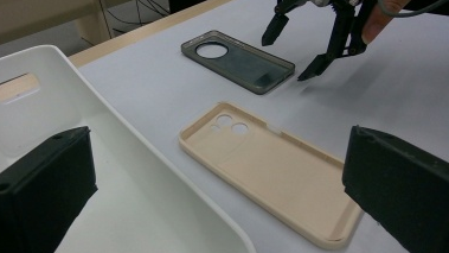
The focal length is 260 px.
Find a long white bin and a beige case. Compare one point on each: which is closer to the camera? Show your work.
Long white bin: at (149, 217), depth ≈ 21.0 cm
Beige case: at (280, 171), depth ≈ 23.7 cm
Depths: 21.0 < 23.7
Closer: long white bin
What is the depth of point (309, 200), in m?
0.21
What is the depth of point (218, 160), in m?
0.25
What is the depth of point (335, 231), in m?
0.19
